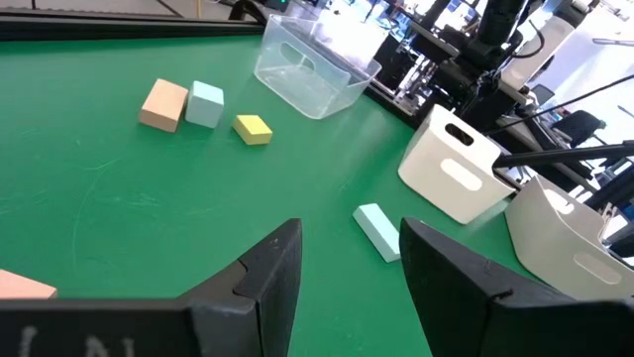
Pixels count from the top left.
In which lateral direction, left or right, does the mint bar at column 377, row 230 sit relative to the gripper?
Right.

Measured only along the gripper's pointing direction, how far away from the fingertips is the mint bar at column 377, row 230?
About 18.7 centimetres.

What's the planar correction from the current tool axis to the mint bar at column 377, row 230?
Right 4.7 centimetres, then down 9.9 centimetres.

